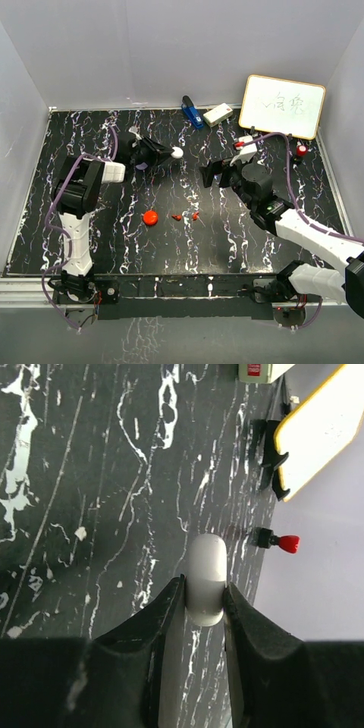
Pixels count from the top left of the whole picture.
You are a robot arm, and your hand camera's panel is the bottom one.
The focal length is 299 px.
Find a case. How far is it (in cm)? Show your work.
Position in the image: (205, 572)
Edges: (206, 533), (206, 626)
Apparent size = 626 - 533 = 93 px
Actual size ≈ 4.4 cm
Distance from the camera = focal length · actual size / apparent size = 299 · 4.4 / 93 = 14.1 cm
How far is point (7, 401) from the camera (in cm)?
9.5
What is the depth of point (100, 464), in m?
0.141
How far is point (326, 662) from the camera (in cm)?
3.7
